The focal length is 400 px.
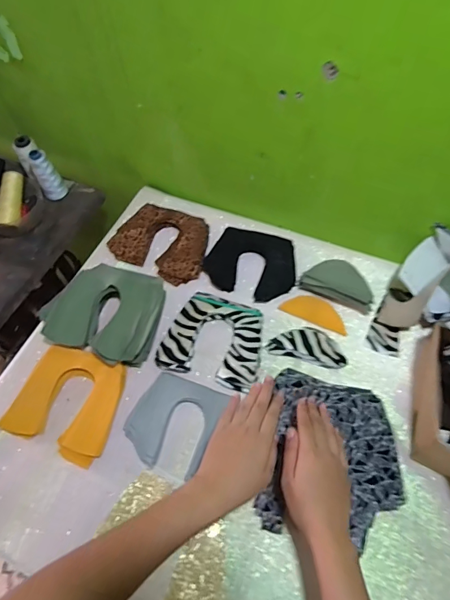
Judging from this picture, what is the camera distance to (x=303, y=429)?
1.650 ft

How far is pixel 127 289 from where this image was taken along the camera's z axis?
66.3 centimetres

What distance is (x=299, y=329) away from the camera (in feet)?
2.16

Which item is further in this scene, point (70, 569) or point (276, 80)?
point (276, 80)

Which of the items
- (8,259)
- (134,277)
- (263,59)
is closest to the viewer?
(263,59)

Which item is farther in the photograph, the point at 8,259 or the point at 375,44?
the point at 8,259

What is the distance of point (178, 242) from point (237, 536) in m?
0.45

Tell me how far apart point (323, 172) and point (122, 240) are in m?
0.38

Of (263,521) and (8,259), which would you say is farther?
(8,259)

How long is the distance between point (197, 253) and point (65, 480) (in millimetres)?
387

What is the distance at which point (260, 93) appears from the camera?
527 mm

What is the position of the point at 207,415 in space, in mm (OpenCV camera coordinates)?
(-23, 161, 615)

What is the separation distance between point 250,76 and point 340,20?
0.475ft

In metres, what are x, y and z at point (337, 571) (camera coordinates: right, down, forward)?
(0.109, 0.251, 0.420)

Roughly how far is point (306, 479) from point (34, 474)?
374 millimetres

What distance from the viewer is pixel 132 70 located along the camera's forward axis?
0.59 metres

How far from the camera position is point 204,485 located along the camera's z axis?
0.45 meters

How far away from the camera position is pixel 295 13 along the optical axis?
0.42 meters

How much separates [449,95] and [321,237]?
342 millimetres

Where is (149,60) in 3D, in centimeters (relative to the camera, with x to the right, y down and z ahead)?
(-11.5, -36.5, 56.8)

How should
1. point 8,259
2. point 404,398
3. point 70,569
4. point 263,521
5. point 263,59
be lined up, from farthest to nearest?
point 8,259 → point 404,398 → point 263,521 → point 263,59 → point 70,569

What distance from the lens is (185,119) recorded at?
2.106ft

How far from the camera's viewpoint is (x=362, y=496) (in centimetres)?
53.3
